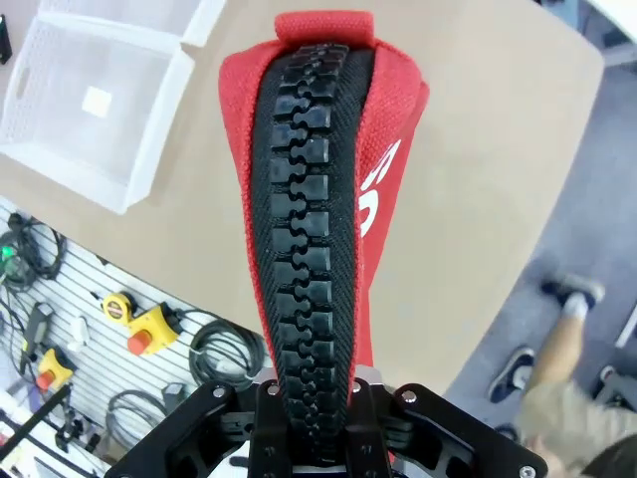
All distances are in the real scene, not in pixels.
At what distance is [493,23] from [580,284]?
55.45 inches

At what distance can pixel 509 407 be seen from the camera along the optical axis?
4.994 ft

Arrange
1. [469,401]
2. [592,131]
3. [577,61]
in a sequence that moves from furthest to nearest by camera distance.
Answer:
[469,401]
[592,131]
[577,61]

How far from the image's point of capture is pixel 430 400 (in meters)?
0.097

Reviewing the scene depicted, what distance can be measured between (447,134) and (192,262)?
37.6 cm

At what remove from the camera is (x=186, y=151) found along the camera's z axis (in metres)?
0.443

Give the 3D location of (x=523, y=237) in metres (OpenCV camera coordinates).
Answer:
(0.277, -0.011, 0.441)

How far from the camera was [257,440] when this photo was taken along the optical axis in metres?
0.085

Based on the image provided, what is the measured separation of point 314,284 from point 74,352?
0.904 m

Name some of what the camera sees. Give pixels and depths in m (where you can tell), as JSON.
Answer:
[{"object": "larger basket", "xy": [150, 150], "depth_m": 0.400}, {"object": "pouch", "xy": [389, 159]}]

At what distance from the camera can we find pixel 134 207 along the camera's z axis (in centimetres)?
46.8

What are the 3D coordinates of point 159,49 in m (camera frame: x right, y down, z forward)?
(-0.207, -0.254, 0.391)

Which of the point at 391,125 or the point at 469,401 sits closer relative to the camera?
the point at 391,125

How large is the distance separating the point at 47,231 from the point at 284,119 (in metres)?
0.822

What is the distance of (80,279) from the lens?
66.0 centimetres

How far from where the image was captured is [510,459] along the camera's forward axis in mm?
74

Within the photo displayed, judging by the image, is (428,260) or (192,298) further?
(192,298)

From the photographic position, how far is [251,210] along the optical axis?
7.6cm
